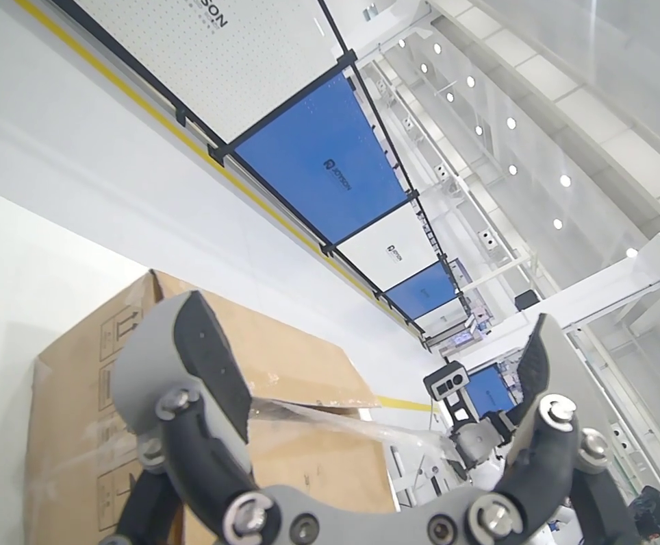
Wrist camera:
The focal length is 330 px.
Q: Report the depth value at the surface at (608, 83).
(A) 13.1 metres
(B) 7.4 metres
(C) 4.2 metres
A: C
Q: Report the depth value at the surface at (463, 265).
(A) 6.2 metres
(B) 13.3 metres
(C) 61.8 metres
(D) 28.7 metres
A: A
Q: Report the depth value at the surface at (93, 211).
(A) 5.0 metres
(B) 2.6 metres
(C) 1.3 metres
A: C
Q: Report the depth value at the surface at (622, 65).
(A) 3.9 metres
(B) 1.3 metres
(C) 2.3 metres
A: A
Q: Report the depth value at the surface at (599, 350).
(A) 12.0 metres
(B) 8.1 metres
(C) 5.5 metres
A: C
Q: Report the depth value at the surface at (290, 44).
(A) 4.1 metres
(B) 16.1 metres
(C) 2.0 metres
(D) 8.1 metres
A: C
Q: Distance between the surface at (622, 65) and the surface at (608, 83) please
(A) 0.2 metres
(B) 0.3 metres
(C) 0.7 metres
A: B
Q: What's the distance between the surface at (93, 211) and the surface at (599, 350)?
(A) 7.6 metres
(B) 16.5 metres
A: A
